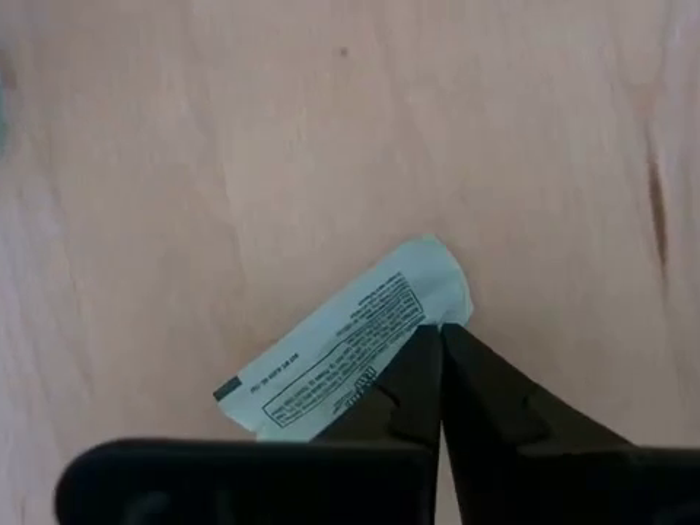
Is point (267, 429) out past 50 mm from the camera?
Yes
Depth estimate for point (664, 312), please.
106 mm, roughly.
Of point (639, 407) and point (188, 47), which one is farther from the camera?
Point (188, 47) is deeper.
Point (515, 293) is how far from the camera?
112 mm from the camera.
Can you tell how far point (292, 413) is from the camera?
It's roughly 117 mm from the lens.
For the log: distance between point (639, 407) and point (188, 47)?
About 145 mm apart.
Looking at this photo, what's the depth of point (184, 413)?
Looks like 126 mm.
